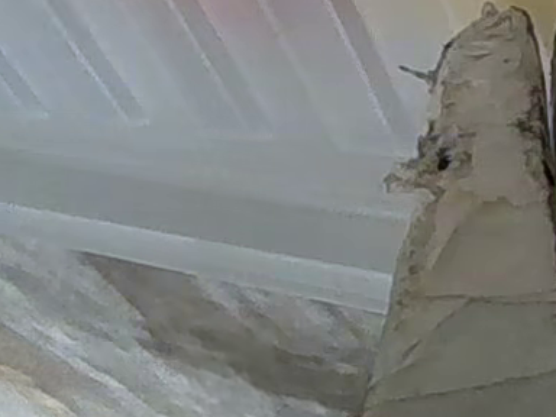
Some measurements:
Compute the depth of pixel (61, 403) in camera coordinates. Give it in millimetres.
926 mm.
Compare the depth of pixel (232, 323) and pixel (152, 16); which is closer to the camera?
Pixel (152, 16).
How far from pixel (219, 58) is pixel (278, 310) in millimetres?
192 mm.
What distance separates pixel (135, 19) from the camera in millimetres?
320 mm.
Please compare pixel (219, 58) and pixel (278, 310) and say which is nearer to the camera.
Pixel (219, 58).
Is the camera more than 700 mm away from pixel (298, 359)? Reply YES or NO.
NO.
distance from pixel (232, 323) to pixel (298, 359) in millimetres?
41 mm.
